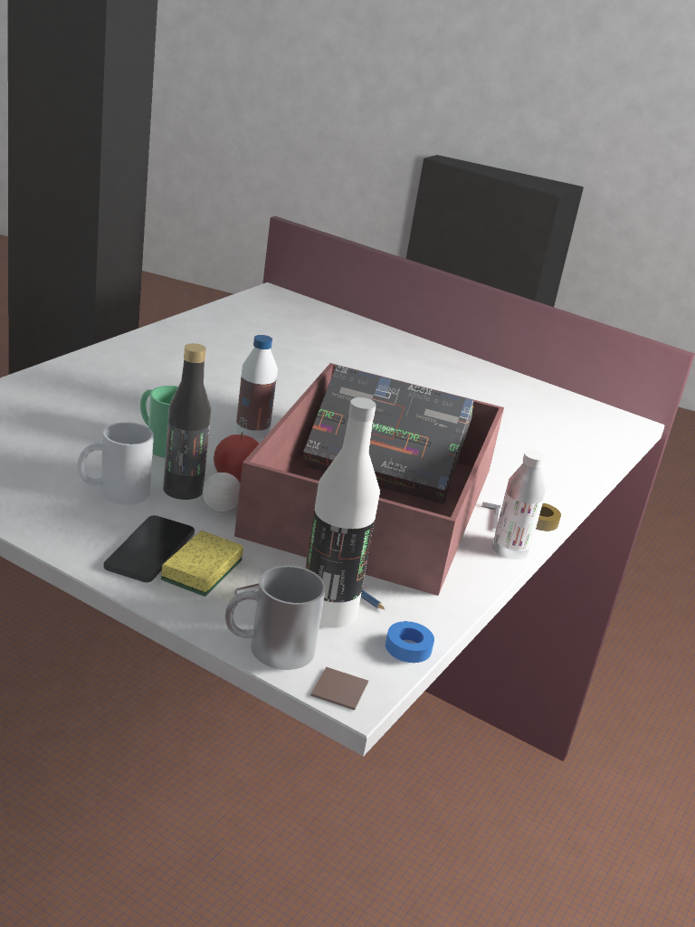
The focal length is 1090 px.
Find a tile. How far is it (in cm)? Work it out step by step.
Position in the image: (339, 688)
Opposite edges: (317, 680), (361, 695)
Apparent size = sqrt((361 - 317)**2 + (695 - 680)**2) = 46 px
Actual size ~ 5.5 cm
Distance = focal length * actual size / apparent size = 1090 * 5.5 / 46 = 130.3 cm
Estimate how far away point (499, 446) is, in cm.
192.6
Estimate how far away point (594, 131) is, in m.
4.134
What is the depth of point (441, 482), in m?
1.665
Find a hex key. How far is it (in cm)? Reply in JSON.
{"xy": [496, 513], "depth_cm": 169.9}
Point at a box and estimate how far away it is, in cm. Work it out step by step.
Position in the image: (400, 432)
Opposite edges: (317, 413), (459, 452)
Apparent size = sqrt((459 - 317)**2 + (452 - 413)**2) = 147 px
Actual size ~ 23.3 cm
Distance = focal length * actual size / apparent size = 1090 * 23.3 / 147 = 172.8 cm
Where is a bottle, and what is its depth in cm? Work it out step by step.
Position in the image: (257, 390)
Opposite edges: (240, 384), (274, 388)
Apparent size = sqrt((274 - 240)**2 + (388 - 384)**2) = 34 px
Actual size ~ 5.6 cm
Distance = focal length * actual size / apparent size = 1090 * 5.6 / 34 = 179.5 cm
